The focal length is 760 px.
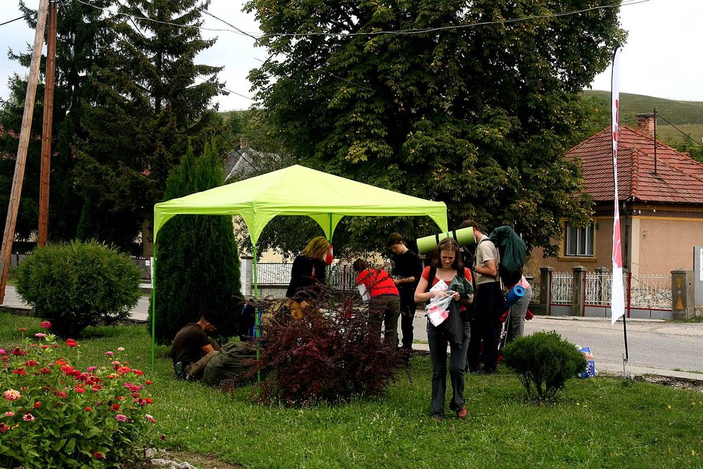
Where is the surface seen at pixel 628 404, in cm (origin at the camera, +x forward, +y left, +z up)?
(800, -291, -179)

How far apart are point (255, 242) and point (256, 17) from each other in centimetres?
1792

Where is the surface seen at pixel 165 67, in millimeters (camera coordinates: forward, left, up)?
(36906, 9018, 8080)

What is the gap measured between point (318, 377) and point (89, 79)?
3302cm

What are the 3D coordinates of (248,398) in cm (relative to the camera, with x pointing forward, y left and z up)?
(820, 111, -176)

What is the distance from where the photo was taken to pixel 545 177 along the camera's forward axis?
72.7 ft

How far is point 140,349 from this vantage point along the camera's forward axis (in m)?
12.7

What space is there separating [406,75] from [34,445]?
59.9ft

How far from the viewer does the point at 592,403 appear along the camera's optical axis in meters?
8.04

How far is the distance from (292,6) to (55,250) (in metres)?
11.6

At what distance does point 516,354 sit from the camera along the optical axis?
7.71 m

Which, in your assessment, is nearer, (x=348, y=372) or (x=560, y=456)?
(x=560, y=456)

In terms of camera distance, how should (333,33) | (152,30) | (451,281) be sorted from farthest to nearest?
(152,30), (333,33), (451,281)

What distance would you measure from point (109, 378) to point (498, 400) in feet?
14.2

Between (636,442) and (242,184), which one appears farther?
(242,184)

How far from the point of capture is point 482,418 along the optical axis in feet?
24.1

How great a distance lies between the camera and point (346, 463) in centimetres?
589

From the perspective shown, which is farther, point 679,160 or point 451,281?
point 679,160

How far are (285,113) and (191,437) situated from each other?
1798 cm

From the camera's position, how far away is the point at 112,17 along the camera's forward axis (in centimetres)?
3697

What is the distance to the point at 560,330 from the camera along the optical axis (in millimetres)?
17203

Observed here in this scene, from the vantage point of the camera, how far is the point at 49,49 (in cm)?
2025

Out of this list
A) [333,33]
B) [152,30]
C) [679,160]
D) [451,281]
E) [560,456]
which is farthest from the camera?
[152,30]
